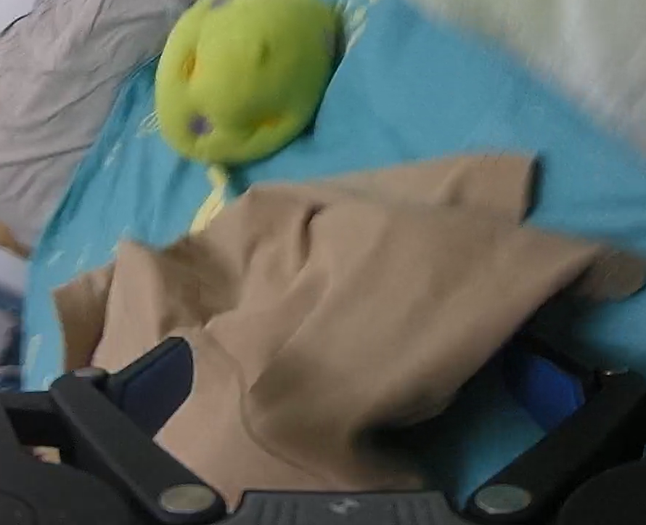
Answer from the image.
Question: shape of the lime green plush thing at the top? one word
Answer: round

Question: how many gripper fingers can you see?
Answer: Two gripper fingers are visible.

Question: Roughly how far is the green plush toy seen at (244, 67) from the point at (186, 283) in the actual scene (inches)?
Answer: about 5.3 inches

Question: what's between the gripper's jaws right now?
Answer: tan cloth or garment

